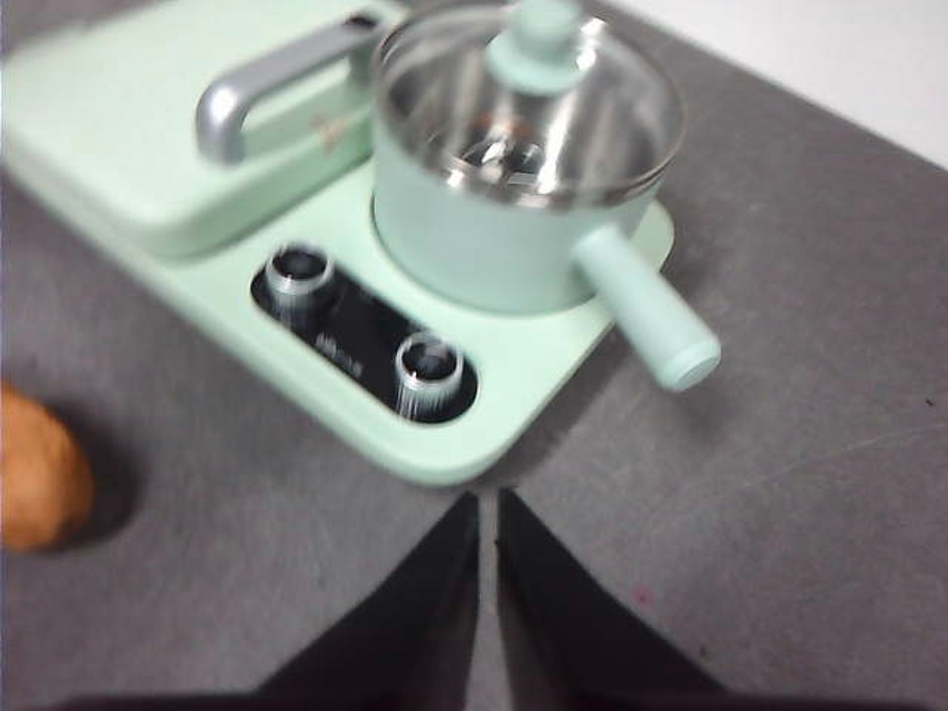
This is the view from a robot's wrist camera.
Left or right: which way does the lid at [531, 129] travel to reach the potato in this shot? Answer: left
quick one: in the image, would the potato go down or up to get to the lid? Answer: up
